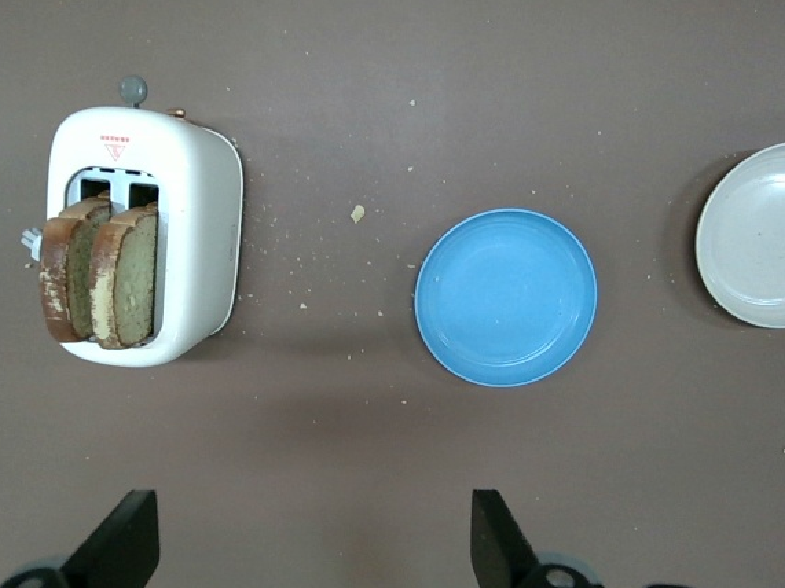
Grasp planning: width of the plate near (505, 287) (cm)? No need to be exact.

20 centimetres

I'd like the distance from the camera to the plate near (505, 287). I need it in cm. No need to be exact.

59 centimetres

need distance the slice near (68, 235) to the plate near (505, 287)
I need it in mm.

434 millimetres

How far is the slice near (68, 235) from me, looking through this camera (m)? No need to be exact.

0.38 metres

